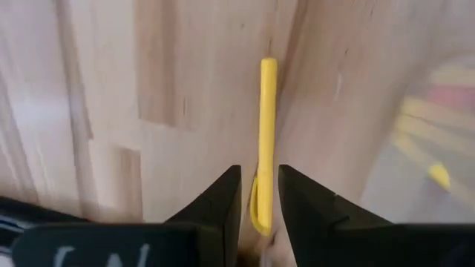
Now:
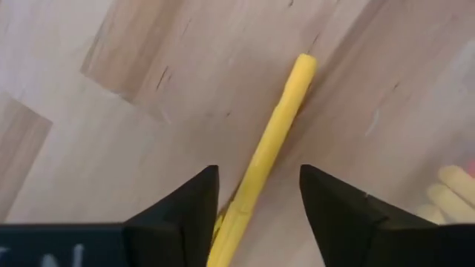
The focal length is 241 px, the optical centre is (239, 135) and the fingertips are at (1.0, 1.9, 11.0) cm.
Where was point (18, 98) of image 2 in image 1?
[117, 144]
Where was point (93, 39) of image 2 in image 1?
[137, 97]
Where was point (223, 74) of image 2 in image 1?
[218, 90]
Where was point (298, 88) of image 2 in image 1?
[270, 88]
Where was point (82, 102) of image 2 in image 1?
[148, 135]
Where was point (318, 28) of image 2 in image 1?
[268, 35]
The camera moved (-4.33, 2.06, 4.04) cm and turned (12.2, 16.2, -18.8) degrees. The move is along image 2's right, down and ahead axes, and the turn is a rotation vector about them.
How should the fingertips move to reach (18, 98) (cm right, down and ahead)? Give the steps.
Same point in image 1: (117, 144)
Lens distortion: small
Without the rotation = (117, 144) rotated by (-12.2, -16.2, 18.8) degrees = (8, 141)
Parallax in y = 141 - 98 = 43 px
Pixels from centre = 141 - 135 = 6 px
Depth = (focal length * move down - pixels from centre * move ahead) / parallax = (241 * 2.06 - 6 * 4.04) / 43 = (496.46 - 24.24) / 43 = 472.22 / 43 = 11.0 cm
Right of the camera = (x - centre x) * depth / focal length = (18 - 239) * 11.0 / 241 = -10.1 cm
Down from the camera = (y - centre y) * depth / focal length = (98 - 135) * 11.0 / 241 = -1.7 cm
Offset = (right, down, depth) - fingertips = (-10.1, -1.7, 11.0) - (1.0, 1.9, 11.0) = (-11.1, -3.6, 0.0) cm
If I closed now, would that point be between the fingertips? no
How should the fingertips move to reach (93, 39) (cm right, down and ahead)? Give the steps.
Same point in image 1: (137, 97)
Lens distortion: small
Without the rotation = (137, 97) rotated by (-12.2, -16.2, 18.8) degrees = (62, 99)
Parallax in y = 99 - 39 = 60 px
Pixels from centre = 99 - 135 = -36 px
Depth = (focal length * move down - pixels from centre * move ahead) / parallax = (241 * 2.06 - (-36) * 4.04) / 60 = (496.46 - (-145.44)) / 60 = 641.9 / 60 = 10.7 cm
Right of the camera = (x - centre x) * depth / focal length = (93 - 239) * 10.7 / 241 = -6.5 cm
Down from the camera = (y - centre y) * depth / focal length = (39 - 135) * 10.7 / 241 = -4.3 cm
Offset = (right, down, depth) - fingertips = (-6.5, -4.3, 10.7) - (1.0, 1.9, 11.0) = (-7.5, -6.2, -0.3) cm
If I closed now, would that point be between the fingertips? no
